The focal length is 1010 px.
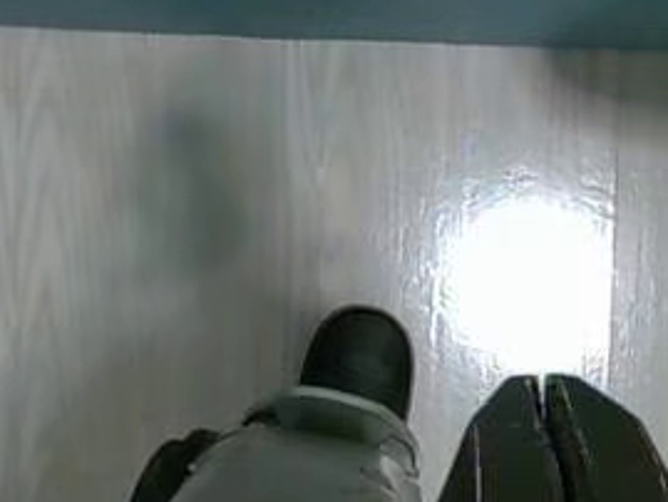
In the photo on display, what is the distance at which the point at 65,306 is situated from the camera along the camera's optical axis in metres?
0.65

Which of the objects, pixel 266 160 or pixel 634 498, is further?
pixel 266 160

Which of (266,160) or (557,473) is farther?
(266,160)

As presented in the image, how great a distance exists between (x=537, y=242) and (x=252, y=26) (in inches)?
8.60

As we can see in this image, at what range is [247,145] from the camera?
0.64 m

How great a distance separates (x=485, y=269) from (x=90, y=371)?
0.26 meters

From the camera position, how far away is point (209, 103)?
63.8 centimetres

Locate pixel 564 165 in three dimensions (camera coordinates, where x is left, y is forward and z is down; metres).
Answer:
(-0.148, 0.622, -0.054)

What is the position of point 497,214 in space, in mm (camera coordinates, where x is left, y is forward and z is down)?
(-106, 627, -22)

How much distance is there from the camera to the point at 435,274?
2.072 ft

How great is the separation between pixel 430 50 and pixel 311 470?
0.42 m

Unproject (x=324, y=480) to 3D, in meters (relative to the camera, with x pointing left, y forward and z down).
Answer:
(0.002, 0.242, 0.055)

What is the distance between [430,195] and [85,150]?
21.6 cm

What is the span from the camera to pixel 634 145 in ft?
2.03

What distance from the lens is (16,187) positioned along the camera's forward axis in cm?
65.0

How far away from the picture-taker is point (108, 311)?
648 mm

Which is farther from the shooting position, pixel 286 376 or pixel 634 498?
pixel 286 376

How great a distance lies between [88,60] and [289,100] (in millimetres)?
126

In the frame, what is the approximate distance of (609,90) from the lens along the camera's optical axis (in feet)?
2.03

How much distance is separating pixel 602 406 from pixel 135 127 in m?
0.57

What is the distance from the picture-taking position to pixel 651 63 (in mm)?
615
